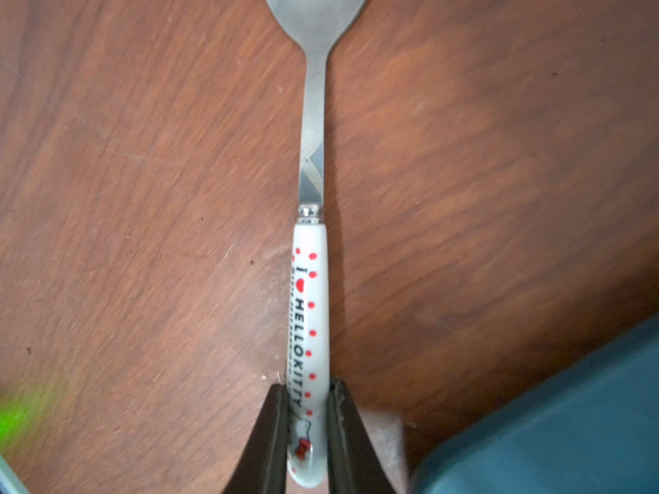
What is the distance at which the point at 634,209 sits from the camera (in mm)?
73

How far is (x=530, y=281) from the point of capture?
0.079m

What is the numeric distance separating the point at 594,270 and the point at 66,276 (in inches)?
7.07

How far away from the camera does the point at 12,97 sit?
9.6 centimetres

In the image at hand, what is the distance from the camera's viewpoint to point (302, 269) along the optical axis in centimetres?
7.9

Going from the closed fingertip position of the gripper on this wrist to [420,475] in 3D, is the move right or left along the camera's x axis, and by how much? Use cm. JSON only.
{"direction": "right", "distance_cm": 3.4}

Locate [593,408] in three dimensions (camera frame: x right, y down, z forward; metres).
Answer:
(0.066, 0.038, 0.075)

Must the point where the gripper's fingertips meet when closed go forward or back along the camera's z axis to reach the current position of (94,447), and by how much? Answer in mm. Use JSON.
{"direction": "forward", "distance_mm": 25}

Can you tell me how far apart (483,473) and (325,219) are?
0.263 ft

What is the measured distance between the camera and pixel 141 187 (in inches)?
3.73

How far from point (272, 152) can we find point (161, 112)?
4.2 cm

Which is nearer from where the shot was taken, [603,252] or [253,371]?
[603,252]

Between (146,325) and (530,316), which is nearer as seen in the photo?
(530,316)

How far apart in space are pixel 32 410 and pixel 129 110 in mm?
142

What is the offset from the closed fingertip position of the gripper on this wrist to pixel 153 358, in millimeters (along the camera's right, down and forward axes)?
(-64, -8, 10)

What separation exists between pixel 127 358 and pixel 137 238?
48mm

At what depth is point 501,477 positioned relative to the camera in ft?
0.267

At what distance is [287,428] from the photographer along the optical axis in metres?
0.075

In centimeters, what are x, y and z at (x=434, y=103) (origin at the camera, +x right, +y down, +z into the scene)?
(2.8, -3.6, 7.6)

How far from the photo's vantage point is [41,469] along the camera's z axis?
129 millimetres

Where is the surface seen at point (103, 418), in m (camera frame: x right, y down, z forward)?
(-0.101, 0.071, 0.117)

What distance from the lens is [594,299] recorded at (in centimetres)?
7.7

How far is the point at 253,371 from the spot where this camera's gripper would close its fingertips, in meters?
0.023

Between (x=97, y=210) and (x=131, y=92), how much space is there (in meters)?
0.043
